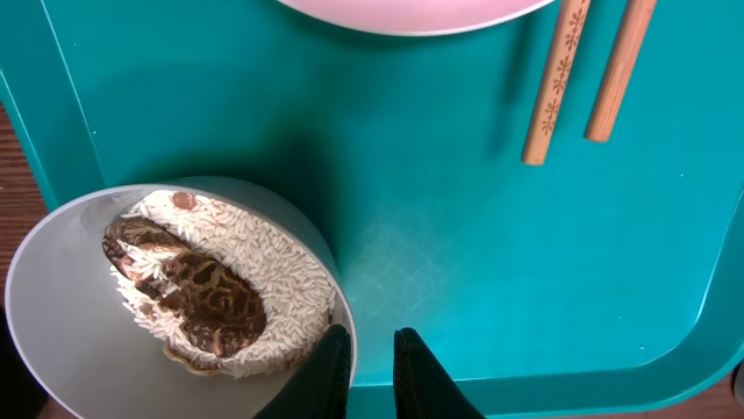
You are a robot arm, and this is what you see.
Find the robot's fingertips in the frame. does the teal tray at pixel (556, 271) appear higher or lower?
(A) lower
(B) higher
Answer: (B) higher
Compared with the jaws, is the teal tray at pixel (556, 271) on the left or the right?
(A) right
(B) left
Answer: (A) right
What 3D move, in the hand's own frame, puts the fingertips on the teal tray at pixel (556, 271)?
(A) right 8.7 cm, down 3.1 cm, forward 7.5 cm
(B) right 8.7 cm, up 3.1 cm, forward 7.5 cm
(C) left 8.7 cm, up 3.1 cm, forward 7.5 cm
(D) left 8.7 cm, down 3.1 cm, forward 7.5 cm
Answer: (A) right 8.7 cm, down 3.1 cm, forward 7.5 cm
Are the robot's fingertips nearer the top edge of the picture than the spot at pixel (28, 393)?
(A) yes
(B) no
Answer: (A) yes
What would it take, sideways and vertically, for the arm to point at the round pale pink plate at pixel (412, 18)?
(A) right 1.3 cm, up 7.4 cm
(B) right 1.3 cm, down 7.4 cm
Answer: (A) right 1.3 cm, up 7.4 cm
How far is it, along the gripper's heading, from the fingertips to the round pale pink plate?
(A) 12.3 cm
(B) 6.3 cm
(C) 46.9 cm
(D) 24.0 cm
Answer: (B) 6.3 cm
